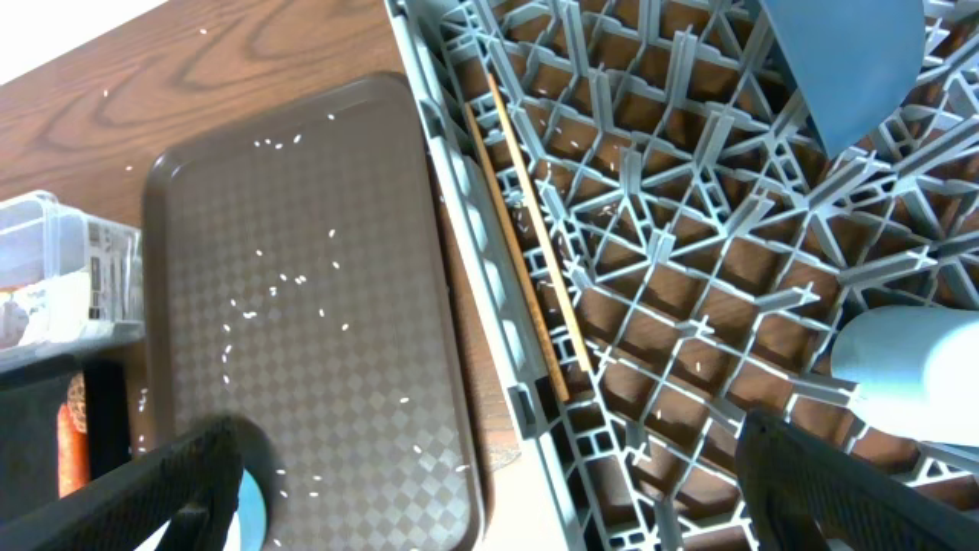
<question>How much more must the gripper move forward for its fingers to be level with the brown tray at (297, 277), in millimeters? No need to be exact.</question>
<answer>325</answer>
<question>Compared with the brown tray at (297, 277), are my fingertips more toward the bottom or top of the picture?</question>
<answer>bottom</answer>
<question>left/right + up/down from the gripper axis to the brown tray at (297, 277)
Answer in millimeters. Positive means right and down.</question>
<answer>(-168, 115)</answer>
